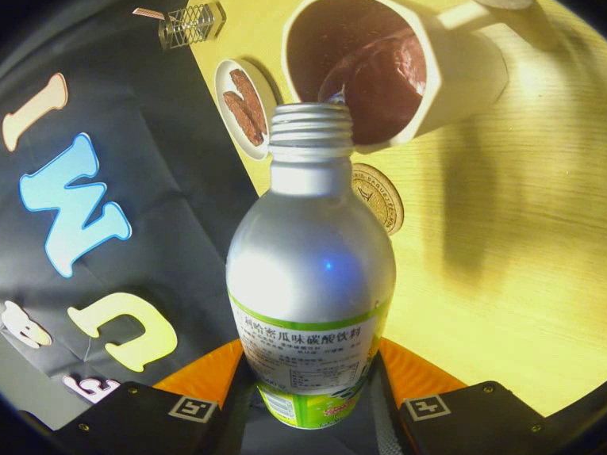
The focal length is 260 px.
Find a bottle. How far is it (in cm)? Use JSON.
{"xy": [311, 274], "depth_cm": 7.4}
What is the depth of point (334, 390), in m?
0.099
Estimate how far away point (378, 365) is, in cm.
11.0
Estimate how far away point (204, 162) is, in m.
0.621
